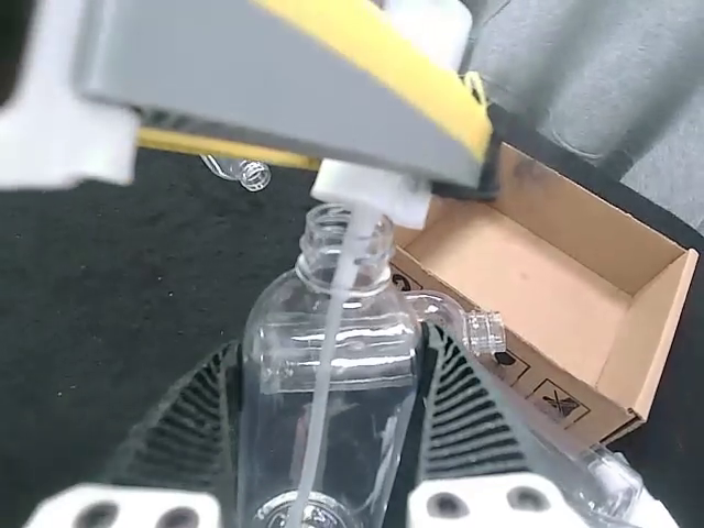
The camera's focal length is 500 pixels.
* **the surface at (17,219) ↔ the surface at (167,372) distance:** 12 centimeters
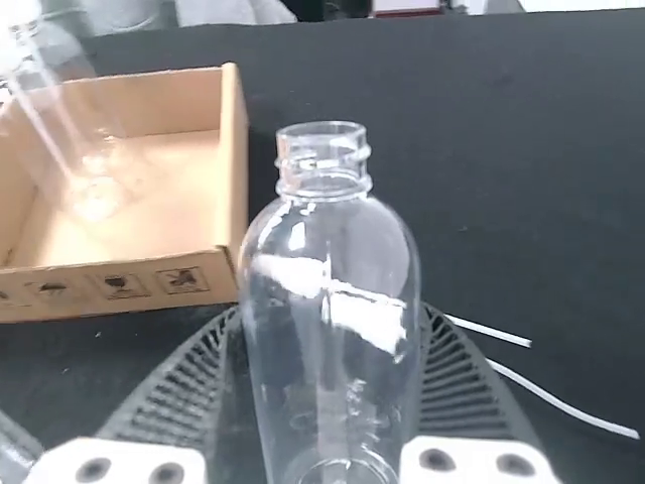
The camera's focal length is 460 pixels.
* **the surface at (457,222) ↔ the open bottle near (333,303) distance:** 16 centimeters
